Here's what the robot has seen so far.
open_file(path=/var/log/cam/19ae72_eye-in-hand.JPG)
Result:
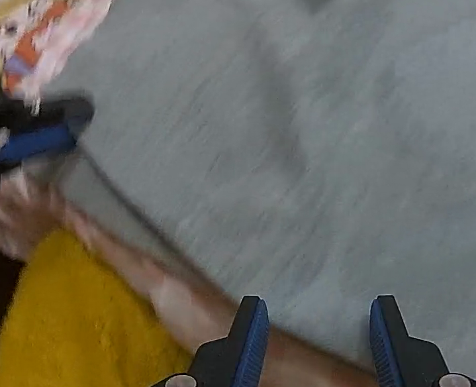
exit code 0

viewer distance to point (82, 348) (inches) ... 8.8
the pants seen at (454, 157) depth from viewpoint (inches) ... 5.1
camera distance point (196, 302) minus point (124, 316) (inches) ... -2.3
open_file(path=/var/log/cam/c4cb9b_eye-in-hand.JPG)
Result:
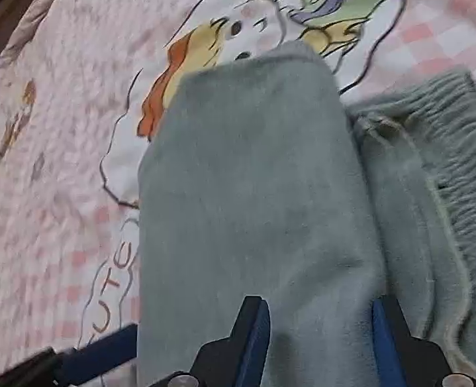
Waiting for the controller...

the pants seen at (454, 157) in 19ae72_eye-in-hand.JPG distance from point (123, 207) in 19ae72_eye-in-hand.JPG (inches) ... 6.0
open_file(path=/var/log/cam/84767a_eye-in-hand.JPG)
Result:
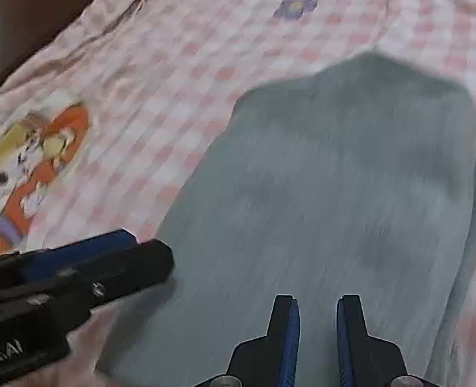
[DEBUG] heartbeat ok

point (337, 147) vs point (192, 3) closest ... point (337, 147)
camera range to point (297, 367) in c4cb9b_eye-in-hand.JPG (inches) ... 4.6
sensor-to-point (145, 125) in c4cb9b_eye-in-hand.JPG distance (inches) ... 15.3
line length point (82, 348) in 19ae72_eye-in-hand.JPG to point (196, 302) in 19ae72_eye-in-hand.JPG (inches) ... 3.8
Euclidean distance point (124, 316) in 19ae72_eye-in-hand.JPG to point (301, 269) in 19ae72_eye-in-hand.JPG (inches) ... 5.8
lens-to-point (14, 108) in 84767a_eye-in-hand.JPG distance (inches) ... 21.6
